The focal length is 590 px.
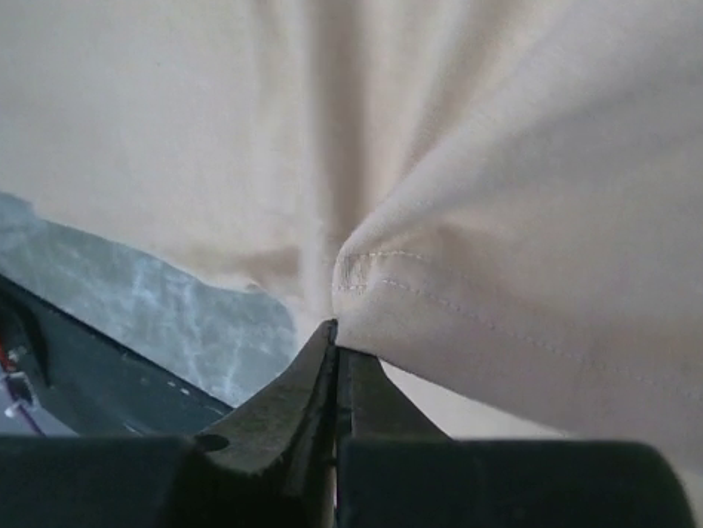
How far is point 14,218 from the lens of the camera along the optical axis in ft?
1.16

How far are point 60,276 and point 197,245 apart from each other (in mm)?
156

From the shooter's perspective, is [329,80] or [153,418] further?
[153,418]

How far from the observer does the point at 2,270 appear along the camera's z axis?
410 mm

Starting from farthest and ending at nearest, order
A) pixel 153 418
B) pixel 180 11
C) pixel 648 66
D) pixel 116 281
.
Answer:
pixel 153 418, pixel 116 281, pixel 180 11, pixel 648 66

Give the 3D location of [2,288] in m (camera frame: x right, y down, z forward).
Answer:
(-0.248, 0.017, 0.416)

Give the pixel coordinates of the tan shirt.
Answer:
[367, 282]

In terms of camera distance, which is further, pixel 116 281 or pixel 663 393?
pixel 116 281

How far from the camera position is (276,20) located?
0.540 feet

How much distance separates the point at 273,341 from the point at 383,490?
0.21 metres

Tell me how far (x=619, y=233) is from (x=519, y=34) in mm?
50

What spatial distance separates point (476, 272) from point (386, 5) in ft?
0.24

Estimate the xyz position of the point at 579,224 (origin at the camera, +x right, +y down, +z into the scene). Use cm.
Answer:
(5.4, -0.9, 13.8)

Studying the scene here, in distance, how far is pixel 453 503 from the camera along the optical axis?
0.03 metres

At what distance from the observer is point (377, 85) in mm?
156

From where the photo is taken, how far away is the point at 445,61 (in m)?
0.14

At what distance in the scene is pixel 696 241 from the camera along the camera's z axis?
4.84 inches

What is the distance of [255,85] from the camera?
0.18 meters
